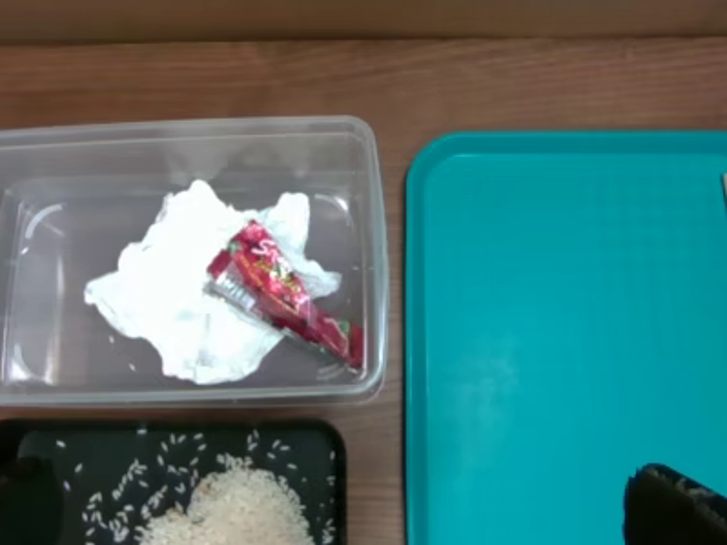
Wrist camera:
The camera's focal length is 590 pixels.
Prompt: Horizontally speaking, is the teal tray at (582, 359) right of the tool tip?
Response: Yes

Prompt: how far forward must the claw go to be level with the red wrapper at (257, 283)
Response: 31.1 centimeters

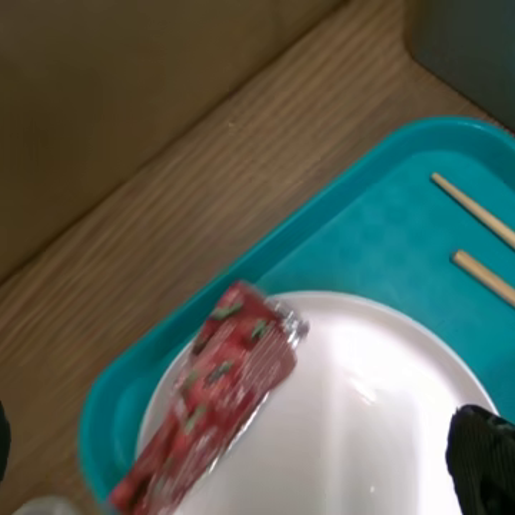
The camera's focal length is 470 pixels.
Prompt: Horizontally speaking, is the teal tray at (366, 242) right of the tool tip?
Response: Yes

Prompt: how far forward must the claw go to be level with the teal tray at (366, 242)
Response: 17.8 centimeters

